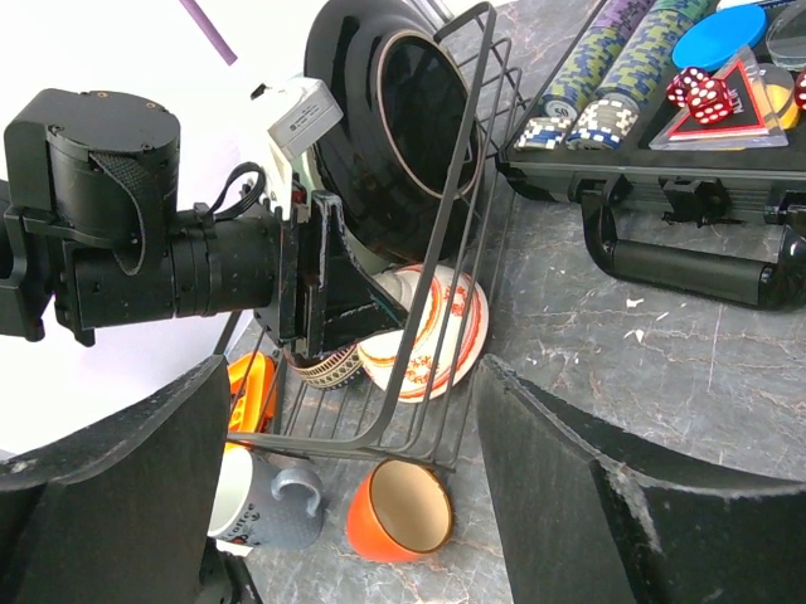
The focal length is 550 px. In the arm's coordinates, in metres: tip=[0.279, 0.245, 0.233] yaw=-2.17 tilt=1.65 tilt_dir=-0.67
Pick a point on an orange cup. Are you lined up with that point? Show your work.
Orange cup: at (398, 525)
Spot straight below the gripper: (663, 573)
Gap right in the picture ≈ -0.132 m
Gap up in the picture ≈ 0.049 m
Picture right, in the arm's axes = (cos(yaw), sin(yaw)) = (cos(-2.17), sin(-2.17)) = (-0.564, -0.826)
Picture up, in the arm's axes = (-sin(yaw), cos(yaw)) = (0.826, -0.564)
Move = gap right × picture right + gap up × picture up = -0.132 × (-0.564, -0.826) + 0.049 × (0.826, -0.564) = (0.115, 0.081) m
New position = tip + move = (0.279, 0.245) + (0.115, 0.081) = (0.394, 0.326) m
Distance to move = √(0.115² + 0.081²) = 0.141 m
Lined up (within 0.02 m)? 0.141 ≥ 0.02, so no
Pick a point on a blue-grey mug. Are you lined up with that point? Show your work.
Blue-grey mug: at (268, 500)
Spot straight below the gripper: (663, 573)
Gap right in the picture ≈ -0.237 m
Gap up in the picture ≈ 0.091 m
Picture right, in the arm's axes = (cos(yaw), sin(yaw)) = (cos(-2.17), sin(-2.17)) = (-0.564, -0.826)
Picture up, in the arm's axes = (-sin(yaw), cos(yaw)) = (0.826, -0.564)
Move = gap right × picture right + gap up × picture up = -0.237 × (-0.564, -0.826) + 0.091 × (0.826, -0.564) = (0.209, 0.144) m
New position = tip + move = (0.279, 0.245) + (0.209, 0.144) = (0.488, 0.389) m
Distance to move = √(0.209² + 0.144²) = 0.254 m
Lined up (within 0.02 m)? 0.254 ≥ 0.02, so no
